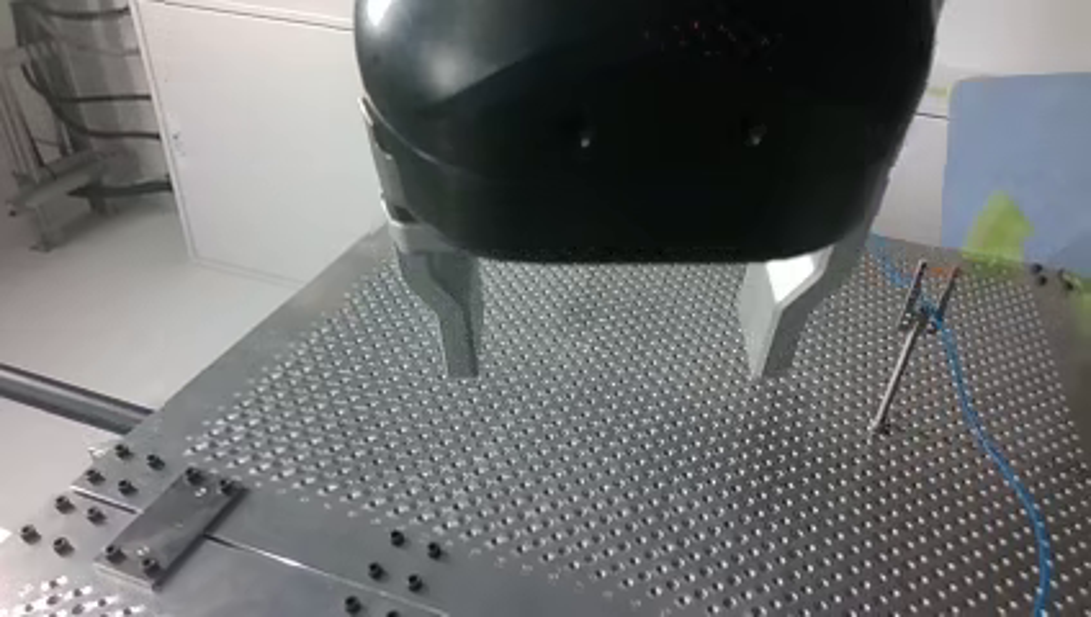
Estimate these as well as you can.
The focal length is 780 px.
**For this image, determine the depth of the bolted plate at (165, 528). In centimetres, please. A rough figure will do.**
56 cm

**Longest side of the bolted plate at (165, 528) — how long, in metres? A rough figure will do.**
0.10 m

